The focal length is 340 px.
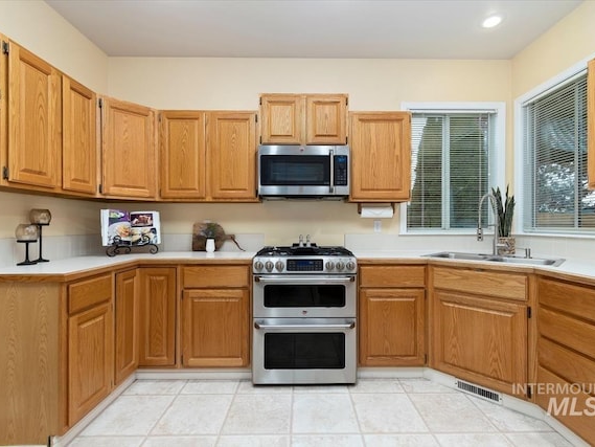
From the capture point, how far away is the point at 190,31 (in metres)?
2.75

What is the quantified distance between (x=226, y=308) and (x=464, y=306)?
1716mm

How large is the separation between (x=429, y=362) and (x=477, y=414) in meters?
0.47

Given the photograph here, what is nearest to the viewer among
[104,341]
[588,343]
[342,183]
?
[588,343]

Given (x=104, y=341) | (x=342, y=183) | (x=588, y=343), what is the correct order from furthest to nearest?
(x=342, y=183) → (x=104, y=341) → (x=588, y=343)

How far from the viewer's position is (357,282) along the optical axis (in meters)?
2.53

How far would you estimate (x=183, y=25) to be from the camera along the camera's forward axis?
8.73 feet

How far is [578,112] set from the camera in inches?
93.4

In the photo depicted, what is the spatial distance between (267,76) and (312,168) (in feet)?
3.59

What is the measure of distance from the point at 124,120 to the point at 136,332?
1610 millimetres

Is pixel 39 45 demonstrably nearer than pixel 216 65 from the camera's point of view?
Yes

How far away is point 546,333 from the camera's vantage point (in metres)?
1.93

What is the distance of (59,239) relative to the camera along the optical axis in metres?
2.56

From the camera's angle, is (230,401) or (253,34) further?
(253,34)

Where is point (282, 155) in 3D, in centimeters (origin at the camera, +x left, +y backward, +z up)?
(12, -273, 55)

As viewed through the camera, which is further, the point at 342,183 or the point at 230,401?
the point at 342,183

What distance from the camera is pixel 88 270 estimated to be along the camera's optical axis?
6.46ft

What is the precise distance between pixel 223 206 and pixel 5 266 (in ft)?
5.23

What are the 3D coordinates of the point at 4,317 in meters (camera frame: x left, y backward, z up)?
(1.50, -1.77, -0.48)

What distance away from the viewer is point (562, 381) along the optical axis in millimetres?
1813

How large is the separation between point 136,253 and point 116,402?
1.19 metres

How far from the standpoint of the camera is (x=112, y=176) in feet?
8.48

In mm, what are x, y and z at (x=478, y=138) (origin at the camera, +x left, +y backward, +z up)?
(-1736, -3180, 813)
